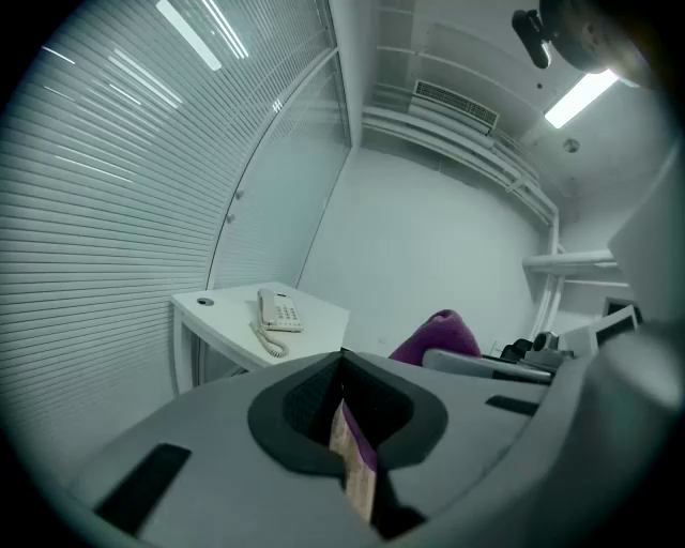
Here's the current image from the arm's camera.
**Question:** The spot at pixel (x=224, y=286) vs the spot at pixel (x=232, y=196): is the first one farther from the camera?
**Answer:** yes

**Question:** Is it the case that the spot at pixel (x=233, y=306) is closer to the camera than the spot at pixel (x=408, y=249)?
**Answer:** yes

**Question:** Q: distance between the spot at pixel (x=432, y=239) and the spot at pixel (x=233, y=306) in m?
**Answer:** 1.99 m

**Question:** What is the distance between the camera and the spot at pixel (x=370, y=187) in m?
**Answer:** 1.79 m

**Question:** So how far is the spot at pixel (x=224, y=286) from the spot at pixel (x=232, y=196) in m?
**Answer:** 0.45 m

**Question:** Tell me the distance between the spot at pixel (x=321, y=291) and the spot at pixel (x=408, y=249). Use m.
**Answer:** 1.09 m

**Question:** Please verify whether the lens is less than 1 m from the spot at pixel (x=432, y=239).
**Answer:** no

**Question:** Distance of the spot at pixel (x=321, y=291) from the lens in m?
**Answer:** 1.78 m

